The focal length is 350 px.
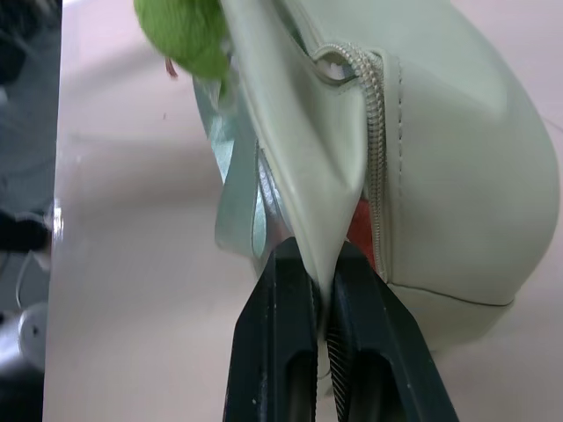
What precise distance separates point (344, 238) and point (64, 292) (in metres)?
0.231

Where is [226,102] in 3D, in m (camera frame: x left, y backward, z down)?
(0.023, -0.156, -0.049)

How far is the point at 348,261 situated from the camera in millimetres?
73

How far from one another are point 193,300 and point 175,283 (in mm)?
19

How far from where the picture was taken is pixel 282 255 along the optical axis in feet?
0.246

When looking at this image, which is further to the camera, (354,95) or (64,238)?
(64,238)

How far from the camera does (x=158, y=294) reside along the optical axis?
0.222m

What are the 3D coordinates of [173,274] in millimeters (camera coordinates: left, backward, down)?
(69, -229, 42)

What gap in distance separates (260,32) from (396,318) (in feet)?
0.249

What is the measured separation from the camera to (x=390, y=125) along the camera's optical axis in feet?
0.275

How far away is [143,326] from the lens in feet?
0.692

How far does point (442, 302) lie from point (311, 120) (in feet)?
0.230

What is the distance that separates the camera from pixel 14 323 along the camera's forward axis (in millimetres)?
353

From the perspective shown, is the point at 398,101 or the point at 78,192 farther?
the point at 78,192

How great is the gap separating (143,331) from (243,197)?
0.364 ft

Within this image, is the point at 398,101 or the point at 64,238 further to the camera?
the point at 64,238

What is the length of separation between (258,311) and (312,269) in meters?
0.014

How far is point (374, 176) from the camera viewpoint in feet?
0.283

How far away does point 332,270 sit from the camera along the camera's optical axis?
7.1 centimetres

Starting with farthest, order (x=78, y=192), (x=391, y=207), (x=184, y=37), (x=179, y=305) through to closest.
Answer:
1. (x=78, y=192)
2. (x=179, y=305)
3. (x=184, y=37)
4. (x=391, y=207)

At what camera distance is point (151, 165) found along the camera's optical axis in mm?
301

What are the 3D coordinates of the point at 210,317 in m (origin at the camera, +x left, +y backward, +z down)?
(0.040, -0.207, 0.064)

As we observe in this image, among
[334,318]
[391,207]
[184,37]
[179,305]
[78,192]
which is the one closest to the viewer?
[334,318]
